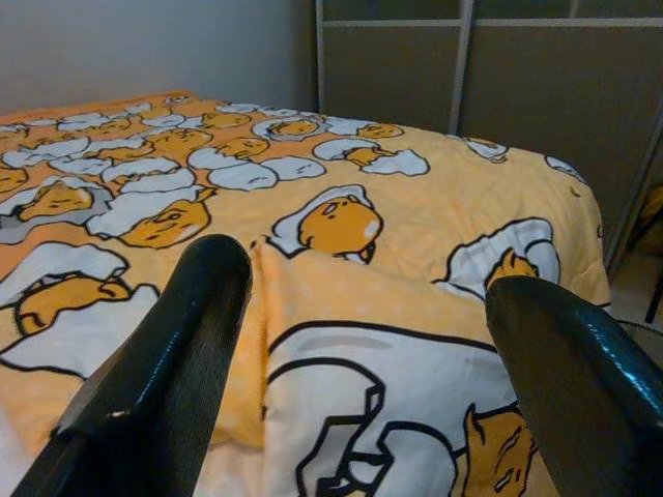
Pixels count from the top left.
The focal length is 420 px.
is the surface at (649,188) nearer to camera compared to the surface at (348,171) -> Nope
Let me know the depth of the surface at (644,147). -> From the viewpoint of this photo, the surface at (644,147) is 124 cm away.
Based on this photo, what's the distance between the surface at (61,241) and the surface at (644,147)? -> From the surface at (61,241) to the surface at (644,147) it is 148 cm.
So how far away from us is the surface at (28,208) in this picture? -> From the lens, the surface at (28,208) is about 62 cm away.
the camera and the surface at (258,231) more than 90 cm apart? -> Nope
